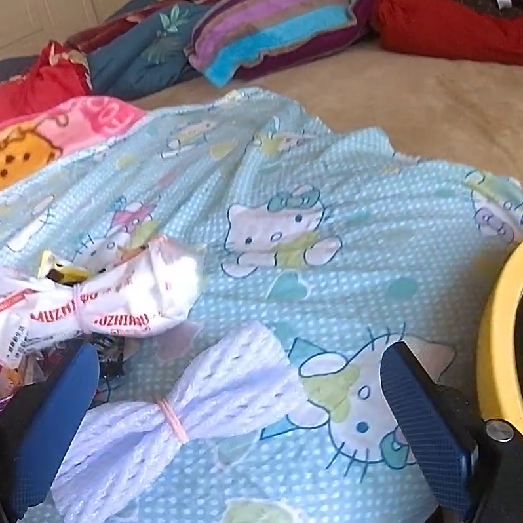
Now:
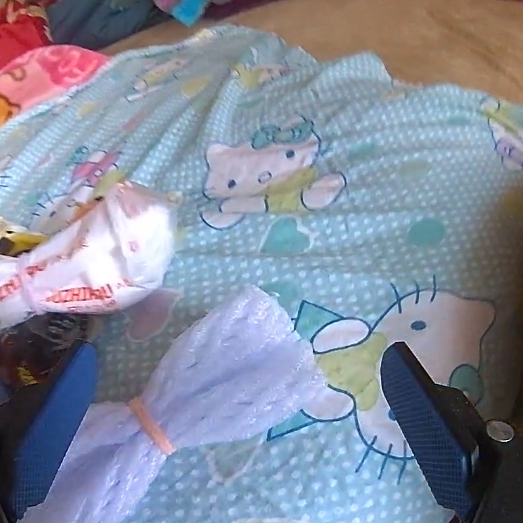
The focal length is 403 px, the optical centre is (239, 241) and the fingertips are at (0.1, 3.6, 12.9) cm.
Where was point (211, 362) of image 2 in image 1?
[222, 374]
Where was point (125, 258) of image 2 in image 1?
[161, 295]
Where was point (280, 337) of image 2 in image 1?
[274, 360]
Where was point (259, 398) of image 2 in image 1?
[254, 403]
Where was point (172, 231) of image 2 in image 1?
[198, 277]
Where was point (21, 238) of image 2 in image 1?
[69, 272]
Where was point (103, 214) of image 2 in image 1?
[146, 260]
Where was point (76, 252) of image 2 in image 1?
[123, 287]
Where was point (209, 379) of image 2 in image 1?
[219, 387]
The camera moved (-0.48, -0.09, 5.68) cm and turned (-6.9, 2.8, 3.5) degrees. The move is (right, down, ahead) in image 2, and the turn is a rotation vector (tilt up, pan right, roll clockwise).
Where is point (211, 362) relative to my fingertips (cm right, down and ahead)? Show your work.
Match in image 1: (222, 374)
Lens distortion: too large to triangulate
Depth ≈ 14.7 cm
Right of the camera ≈ -1.1 cm
Down from the camera ≈ 4.6 cm
Offset = (right, down, depth) - fingertips = (-1.1, 4.6, 14.7) - (0.1, 3.6, 12.9) = (-1.2, 1.0, 1.8) cm
If I closed now, would that point be between the fingertips? maybe
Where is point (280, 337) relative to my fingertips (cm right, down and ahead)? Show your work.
Match in image 1: (274, 360)
Lens distortion: too large to triangulate
Depth ≈ 15.3 cm
Right of the camera = (x - centre x) × depth / focal length = (280 - 239) × 15.3 / 403 = 1.6 cm
Down from the camera = (y - centre y) × depth / focal length = (337 - 241) × 15.3 / 403 = 3.6 cm
Offset = (right, down, depth) - fingertips = (1.6, 3.6, 15.3) - (0.1, 3.6, 12.9) = (1.5, 0.0, 2.4) cm
If I closed now, would that point be between the fingertips? no
